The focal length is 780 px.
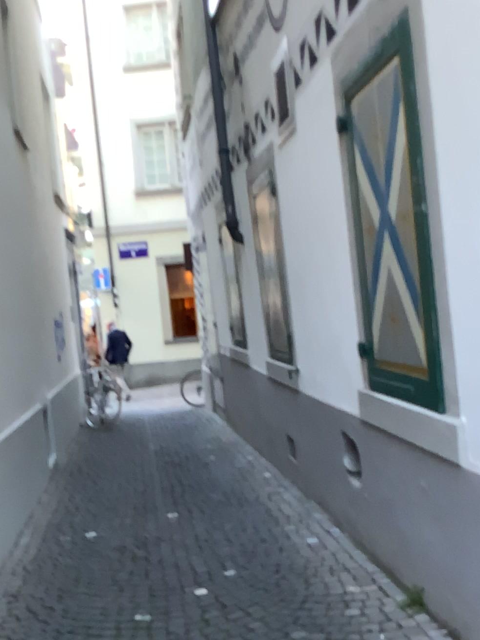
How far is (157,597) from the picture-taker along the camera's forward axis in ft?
12.6

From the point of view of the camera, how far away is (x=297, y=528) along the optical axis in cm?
480

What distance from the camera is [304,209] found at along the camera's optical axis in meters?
4.82

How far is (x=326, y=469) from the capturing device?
4.90 m

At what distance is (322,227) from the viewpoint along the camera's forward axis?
4.49 metres

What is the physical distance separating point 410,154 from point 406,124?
11 cm

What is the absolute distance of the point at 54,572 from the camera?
435 cm

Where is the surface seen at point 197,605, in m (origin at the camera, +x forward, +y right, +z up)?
(3.70, -0.20, -1.38)

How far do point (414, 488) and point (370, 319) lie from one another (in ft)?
2.83

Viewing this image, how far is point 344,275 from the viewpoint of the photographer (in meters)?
4.08

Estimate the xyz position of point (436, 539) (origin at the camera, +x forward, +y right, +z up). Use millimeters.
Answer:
(3145, 801, -894)

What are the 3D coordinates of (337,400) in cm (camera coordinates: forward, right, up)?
(432, 54, -44)

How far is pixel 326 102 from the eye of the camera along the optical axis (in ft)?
13.3

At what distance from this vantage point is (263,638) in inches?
128
